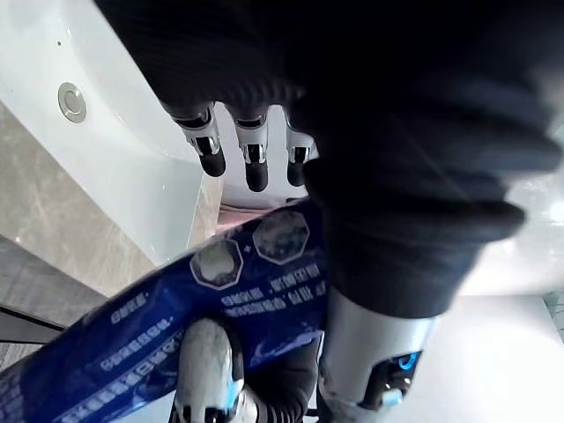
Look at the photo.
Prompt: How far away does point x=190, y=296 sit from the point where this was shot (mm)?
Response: 69 millimeters.

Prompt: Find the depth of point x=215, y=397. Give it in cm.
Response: 6.4 centimeters.

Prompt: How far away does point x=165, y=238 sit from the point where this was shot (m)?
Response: 0.495 meters.

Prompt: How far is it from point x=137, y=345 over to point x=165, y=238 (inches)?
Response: 18.4 inches.

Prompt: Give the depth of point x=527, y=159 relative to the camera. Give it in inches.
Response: 1.9 inches.

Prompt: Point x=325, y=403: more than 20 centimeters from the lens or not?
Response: No.

